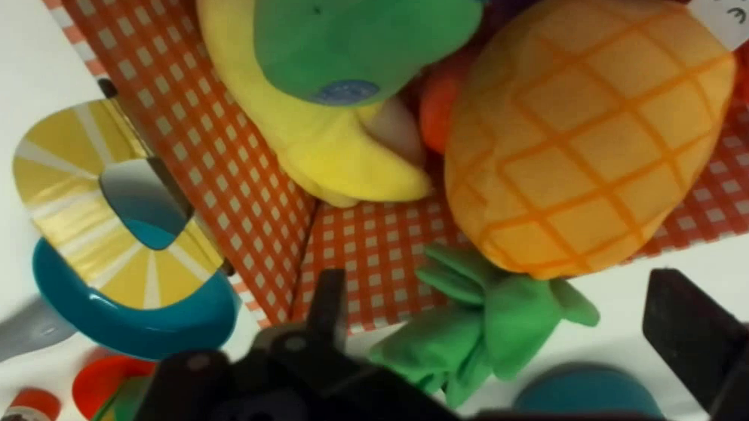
the pineapple grip opening (cm) = 9.6
depth to the green avocado-like plush (cm) = 15.1
